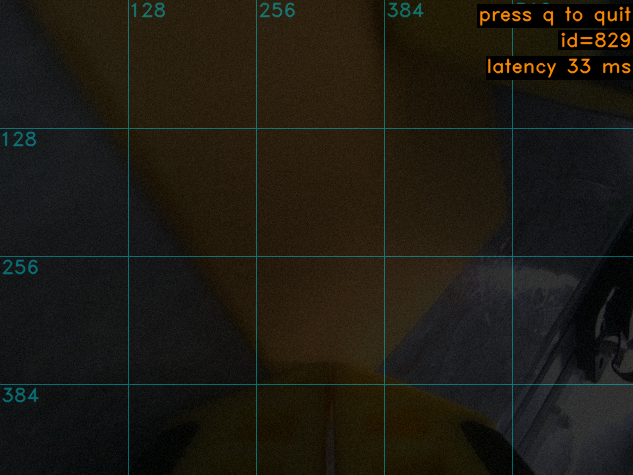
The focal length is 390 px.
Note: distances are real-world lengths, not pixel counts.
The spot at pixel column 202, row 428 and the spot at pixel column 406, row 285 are 6.5 cm apart.
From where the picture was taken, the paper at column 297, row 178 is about 7.7 cm away.
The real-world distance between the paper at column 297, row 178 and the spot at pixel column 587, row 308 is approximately 22.0 cm.
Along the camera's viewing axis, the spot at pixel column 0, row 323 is 5.1 cm out.
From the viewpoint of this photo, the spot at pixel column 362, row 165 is 8.8 cm away.
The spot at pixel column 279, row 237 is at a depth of 7.7 cm.
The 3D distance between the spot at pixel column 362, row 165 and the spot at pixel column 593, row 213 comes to 17.5 cm.
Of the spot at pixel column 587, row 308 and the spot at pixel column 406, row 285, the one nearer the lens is the spot at pixel column 406, row 285.
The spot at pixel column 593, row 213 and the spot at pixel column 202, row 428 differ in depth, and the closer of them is the spot at pixel column 202, row 428.
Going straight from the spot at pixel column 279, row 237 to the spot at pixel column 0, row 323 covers 4.5 cm.
